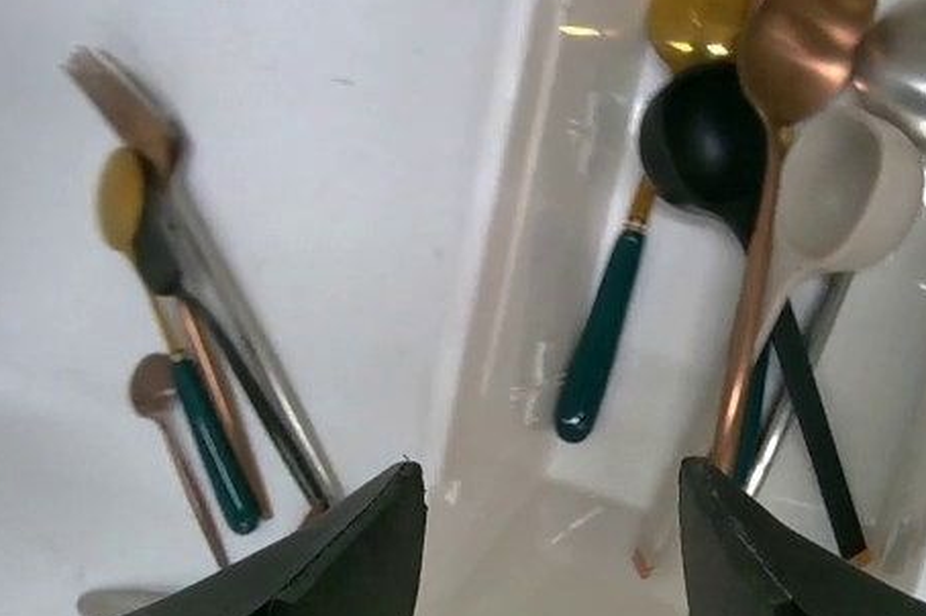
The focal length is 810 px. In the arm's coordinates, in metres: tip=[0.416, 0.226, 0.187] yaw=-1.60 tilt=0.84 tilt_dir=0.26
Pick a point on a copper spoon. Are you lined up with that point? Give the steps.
Copper spoon: at (151, 378)
Spot straight below the gripper: (696, 393)
Offset right in the image ≈ -0.254 m
Offset up in the image ≈ 0.002 m
Image right, in the arm's axes = (cos(yaw), sin(yaw)) = (cos(-1.60), sin(-1.60)) = (-0.029, -1.000)
Image up, in the arm's axes = (-sin(yaw), cos(yaw)) = (1.000, -0.029)
Move = offset right · image right + offset up · image up = -0.254 · (-0.029, -1.000) + 0.002 · (1.000, -0.029) = (0.009, 0.254) m
Target = tip + move = (0.416, 0.226) + (0.009, 0.254) = (0.425, 0.480) m
Distance to move = √(0.009² + 0.254²) = 0.254 m
Lined up (within 0.02 m)? 0.254 ≥ 0.02, so no
